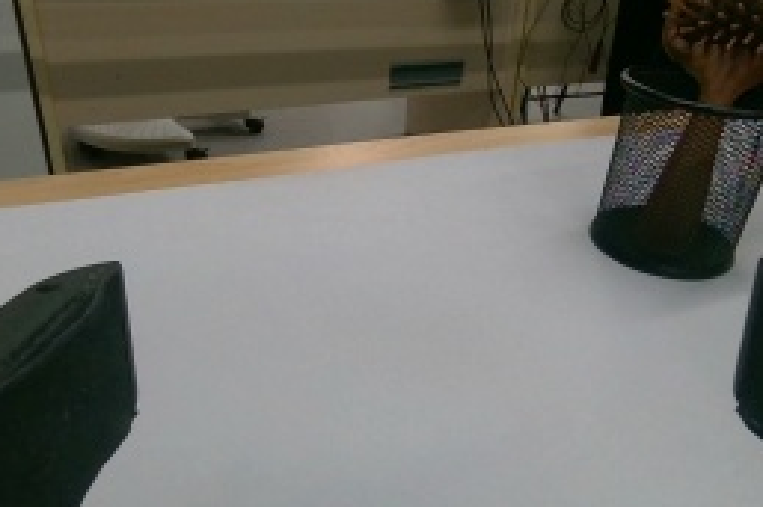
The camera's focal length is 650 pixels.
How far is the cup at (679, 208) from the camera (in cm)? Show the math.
Physical size: about 9.3 cm
Opposite edges: (664, 273), (705, 106)
Size in pixels = sqrt((705 - 664)^2 + (273 - 106)^2) = 172 px
Depth = focal length * physical size / size in pixels = 650 * 9.3 / 172 = 35.1 cm
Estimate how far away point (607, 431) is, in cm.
25.0
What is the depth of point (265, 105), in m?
1.52
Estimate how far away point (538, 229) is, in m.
0.40
